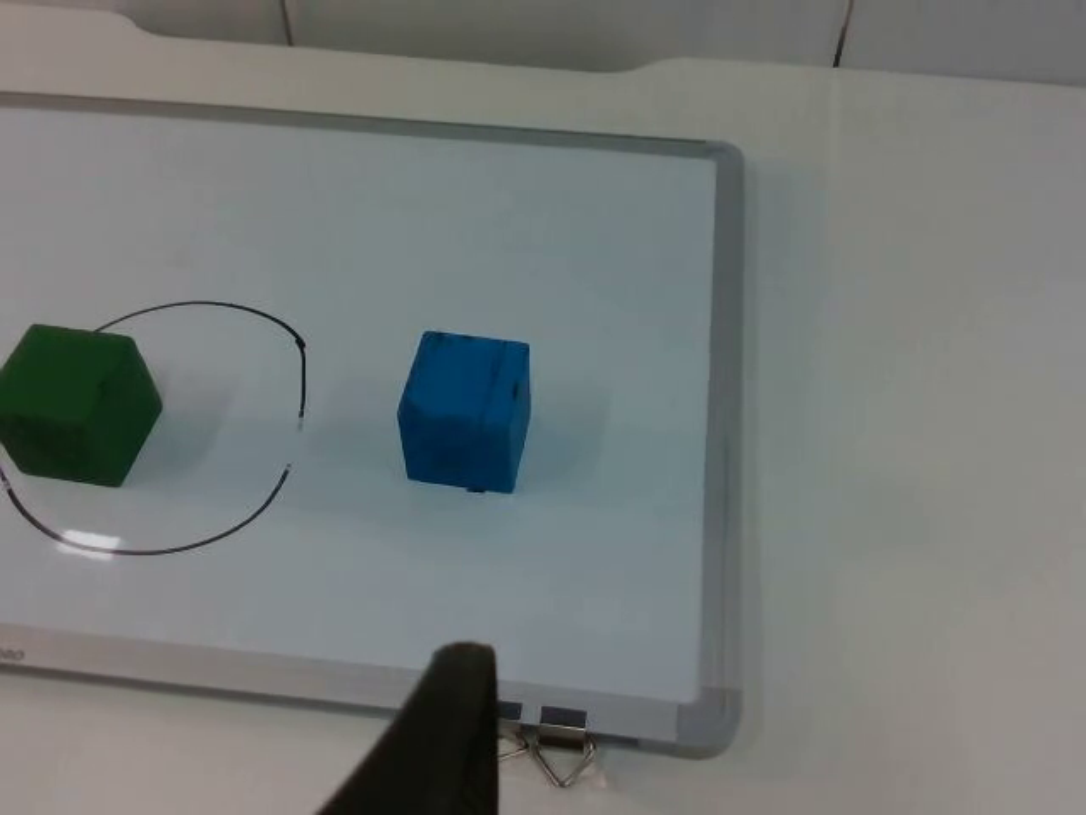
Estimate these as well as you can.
Question: Would moving the gripper leftward in the image take it from the metal clip located at 560,751 toward the green cube located at 77,406?
Answer: Yes.

Question: If a scanner moves across this frame right to left, which of the green cube located at 77,406 or the metal clip located at 560,751 gets scanned earlier?
Answer: The metal clip.

